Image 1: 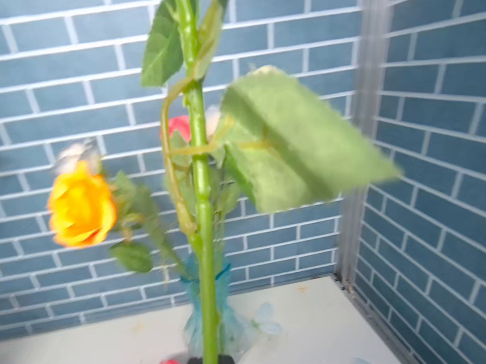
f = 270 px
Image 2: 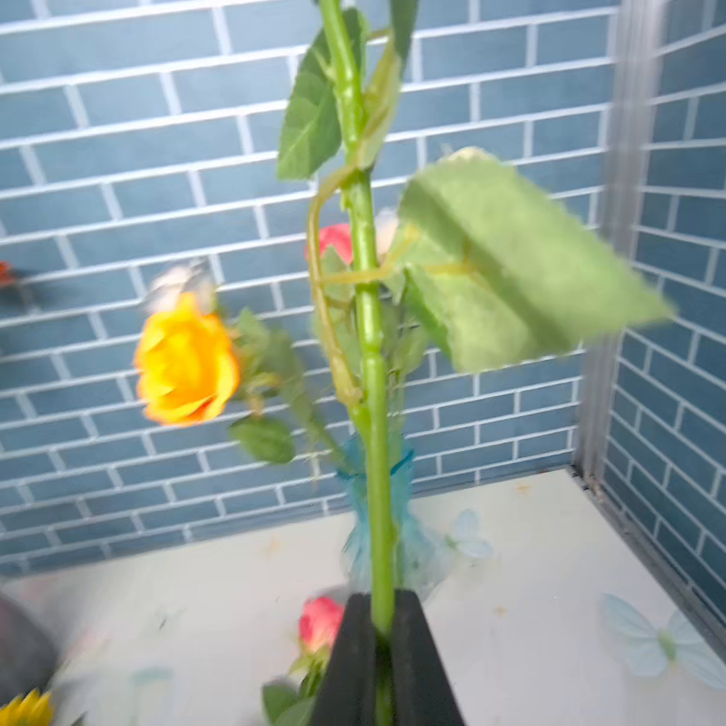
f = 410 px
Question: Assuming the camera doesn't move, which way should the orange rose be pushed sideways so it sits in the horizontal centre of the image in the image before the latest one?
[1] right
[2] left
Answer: 1

